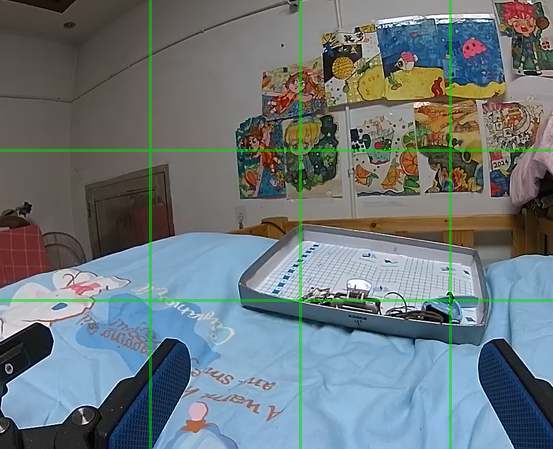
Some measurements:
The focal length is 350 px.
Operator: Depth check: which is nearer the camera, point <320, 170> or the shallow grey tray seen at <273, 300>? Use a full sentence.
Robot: Between point <320, 170> and the shallow grey tray seen at <273, 300>, the lens is nearest to the shallow grey tray seen at <273, 300>.
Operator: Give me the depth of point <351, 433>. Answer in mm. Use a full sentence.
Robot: In this image, the depth of point <351, 433> is roughly 219 millimeters.
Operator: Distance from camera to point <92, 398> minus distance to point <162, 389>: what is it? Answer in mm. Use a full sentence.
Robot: Seen from the camera, point <92, 398> lies further off than point <162, 389> by about 176 millimeters.
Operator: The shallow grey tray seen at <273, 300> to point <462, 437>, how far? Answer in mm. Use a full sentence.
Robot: Between the shallow grey tray seen at <273, 300> and point <462, 437>, the distance is 306 millimeters.
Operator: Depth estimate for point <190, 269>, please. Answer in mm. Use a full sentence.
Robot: Seen from the camera, point <190, 269> lies at a depth of 562 millimeters.
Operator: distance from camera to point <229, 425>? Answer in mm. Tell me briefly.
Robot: The depth at point <229, 425> is 237 millimeters.
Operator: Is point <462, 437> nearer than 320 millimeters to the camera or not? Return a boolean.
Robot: True
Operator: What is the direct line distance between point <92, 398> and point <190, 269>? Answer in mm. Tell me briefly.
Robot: Point <92, 398> and point <190, 269> are 313 millimeters apart.
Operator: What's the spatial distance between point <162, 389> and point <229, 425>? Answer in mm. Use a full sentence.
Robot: The segment joining point <162, 389> and point <229, 425> has a length of 185 millimeters.
